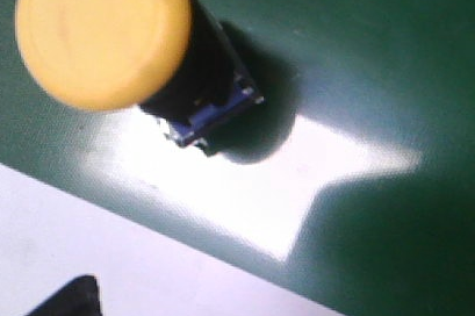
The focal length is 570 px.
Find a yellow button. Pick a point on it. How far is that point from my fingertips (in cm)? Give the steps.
Where the fingertips would meet: pixel (300, 314), depth: about 11.7 cm
Yellow button: pixel (101, 5), depth: about 10.6 cm
Forward = object depth - fingertip depth = 10.6 - 11.7 = -1.1 cm
Right of the fingertips: about -3.7 cm
Down from the fingertips: about -6.0 cm
Straight-line distance = sqrt(forward^2 + right^2 + down^2) = sqrt((-1.1)^2 + (-3.7)^2 + (-6.0)^2) = 7.1 cm
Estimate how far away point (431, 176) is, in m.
0.175
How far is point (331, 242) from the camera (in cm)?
17.9
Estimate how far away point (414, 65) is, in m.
0.178
